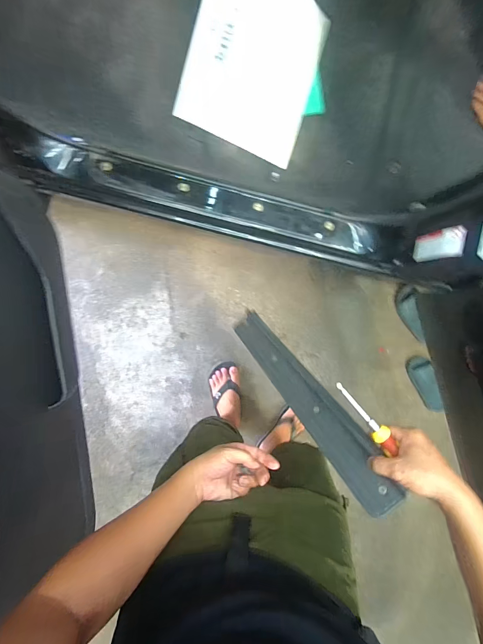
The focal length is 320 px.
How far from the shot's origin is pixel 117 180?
0.829m

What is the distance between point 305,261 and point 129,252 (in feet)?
2.248

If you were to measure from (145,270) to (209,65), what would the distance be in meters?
0.717

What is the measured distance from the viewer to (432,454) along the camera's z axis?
1.369ft

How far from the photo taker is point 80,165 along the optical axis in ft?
2.586

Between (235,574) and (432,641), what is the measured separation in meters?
1.643

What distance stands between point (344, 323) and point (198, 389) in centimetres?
66.9

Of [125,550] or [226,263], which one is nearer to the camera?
[125,550]

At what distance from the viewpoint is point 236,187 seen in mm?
793

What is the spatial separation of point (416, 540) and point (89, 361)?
5.572 feet

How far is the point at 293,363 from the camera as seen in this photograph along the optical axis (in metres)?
0.711

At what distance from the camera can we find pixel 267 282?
50.28 inches

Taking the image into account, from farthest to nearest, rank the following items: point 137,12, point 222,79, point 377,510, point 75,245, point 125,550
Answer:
point 75,245, point 137,12, point 222,79, point 377,510, point 125,550

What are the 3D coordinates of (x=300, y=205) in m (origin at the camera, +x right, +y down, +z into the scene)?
(0.147, -0.283, 0.795)

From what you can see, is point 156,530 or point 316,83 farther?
point 316,83

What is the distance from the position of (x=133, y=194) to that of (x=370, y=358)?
1.059 m

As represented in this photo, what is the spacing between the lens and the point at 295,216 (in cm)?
81.3

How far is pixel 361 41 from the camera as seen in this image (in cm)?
79.8

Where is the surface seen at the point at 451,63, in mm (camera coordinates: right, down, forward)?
(488, -594, 753)

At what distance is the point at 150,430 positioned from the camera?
1.270 meters

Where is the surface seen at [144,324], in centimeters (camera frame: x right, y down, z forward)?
(-37.4, 1.3, 126.0)

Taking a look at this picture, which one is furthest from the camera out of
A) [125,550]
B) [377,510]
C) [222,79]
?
[222,79]
